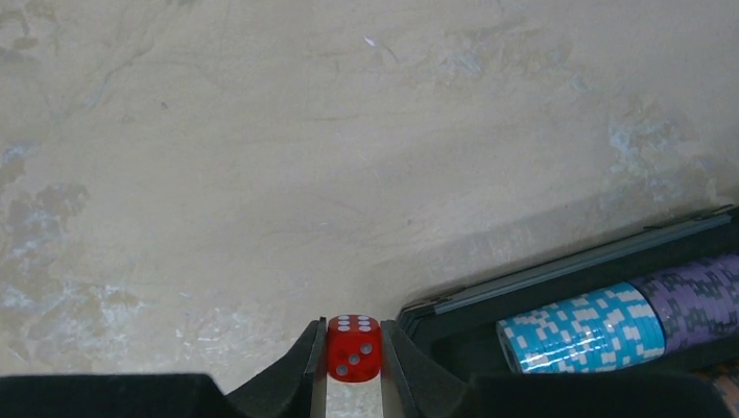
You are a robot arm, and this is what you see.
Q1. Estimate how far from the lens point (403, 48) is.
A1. approximately 30.1 cm

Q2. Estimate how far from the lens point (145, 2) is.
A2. approximately 31.4 cm

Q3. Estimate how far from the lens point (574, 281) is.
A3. approximately 23.2 cm

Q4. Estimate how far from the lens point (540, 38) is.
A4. approximately 29.6 cm

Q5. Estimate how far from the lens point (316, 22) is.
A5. approximately 30.6 cm

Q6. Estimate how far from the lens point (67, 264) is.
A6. approximately 30.2 cm

